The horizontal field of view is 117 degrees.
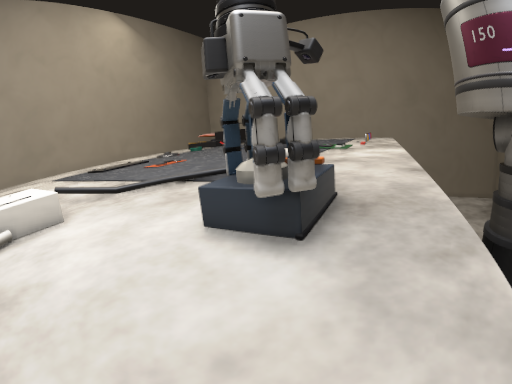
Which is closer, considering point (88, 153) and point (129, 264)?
point (129, 264)

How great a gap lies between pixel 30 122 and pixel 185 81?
7.517ft

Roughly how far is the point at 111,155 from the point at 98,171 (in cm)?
153.2

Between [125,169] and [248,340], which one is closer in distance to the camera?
[248,340]

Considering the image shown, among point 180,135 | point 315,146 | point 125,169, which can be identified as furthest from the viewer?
point 180,135

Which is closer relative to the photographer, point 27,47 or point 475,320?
point 475,320

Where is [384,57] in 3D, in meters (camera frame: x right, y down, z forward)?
(1.567, -1.640, 2.486)

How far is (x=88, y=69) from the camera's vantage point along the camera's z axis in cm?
205.0

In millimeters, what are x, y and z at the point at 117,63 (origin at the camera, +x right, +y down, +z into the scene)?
(-1614, -1498, 2358)

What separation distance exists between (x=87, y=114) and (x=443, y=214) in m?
2.870

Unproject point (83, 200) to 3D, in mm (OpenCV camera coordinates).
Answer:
(-393, 19, 480)

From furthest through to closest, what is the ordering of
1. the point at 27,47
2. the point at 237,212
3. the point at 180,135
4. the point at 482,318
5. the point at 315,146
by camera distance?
the point at 180,135, the point at 27,47, the point at 237,212, the point at 315,146, the point at 482,318

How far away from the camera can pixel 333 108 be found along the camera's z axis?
297.8cm

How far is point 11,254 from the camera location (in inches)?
7.72

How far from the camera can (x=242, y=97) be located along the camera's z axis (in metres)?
3.553

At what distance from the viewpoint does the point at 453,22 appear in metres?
0.307

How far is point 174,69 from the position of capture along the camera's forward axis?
10.369 feet

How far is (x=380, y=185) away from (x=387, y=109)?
2849mm

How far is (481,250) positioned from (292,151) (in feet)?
0.570

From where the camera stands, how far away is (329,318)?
0.113m

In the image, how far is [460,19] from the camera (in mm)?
281

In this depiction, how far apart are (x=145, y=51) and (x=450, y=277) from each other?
3525 millimetres

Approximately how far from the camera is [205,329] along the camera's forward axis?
0.373ft
